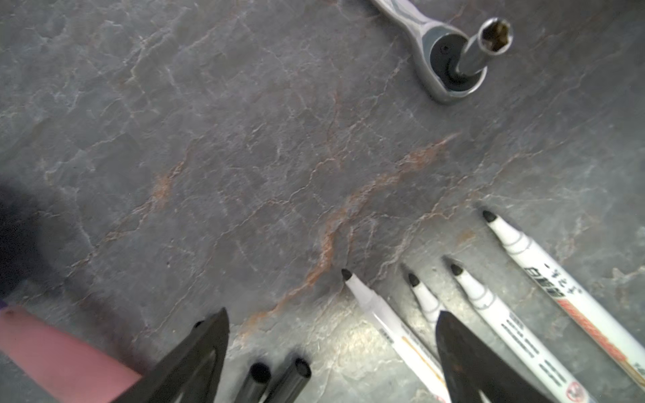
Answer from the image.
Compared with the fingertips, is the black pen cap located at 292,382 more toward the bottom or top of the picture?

The black pen cap located at 292,382 is nearer the bottom of the picture than the fingertips.

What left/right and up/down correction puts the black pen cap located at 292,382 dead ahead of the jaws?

Before approaching the black pen cap located at 292,382, the arm must first move 2.0 centimetres to the left and 6.5 centimetres down.

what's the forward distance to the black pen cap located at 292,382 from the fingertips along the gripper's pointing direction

In the gripper's forward direction, the gap from the tips to the black pen cap located at 292,382 measures 1.2 centimetres.

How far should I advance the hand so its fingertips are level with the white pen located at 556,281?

The axial distance from the jaws to the white pen located at 556,281 is 2.3 centimetres.

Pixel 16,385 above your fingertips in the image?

No.

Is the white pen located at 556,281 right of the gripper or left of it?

With respect to the fingers, the white pen located at 556,281 is located on the right.

